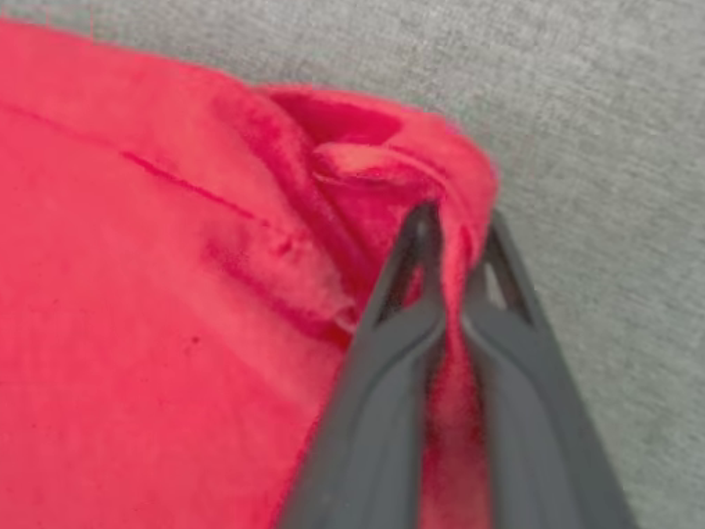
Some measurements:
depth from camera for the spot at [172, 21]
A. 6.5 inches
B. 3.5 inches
A. 6.5 inches
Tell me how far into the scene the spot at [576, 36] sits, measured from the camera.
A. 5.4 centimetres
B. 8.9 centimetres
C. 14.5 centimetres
C. 14.5 centimetres
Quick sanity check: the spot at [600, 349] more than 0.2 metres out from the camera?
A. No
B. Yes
A. No
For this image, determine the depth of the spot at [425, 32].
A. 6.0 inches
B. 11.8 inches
A. 6.0 inches
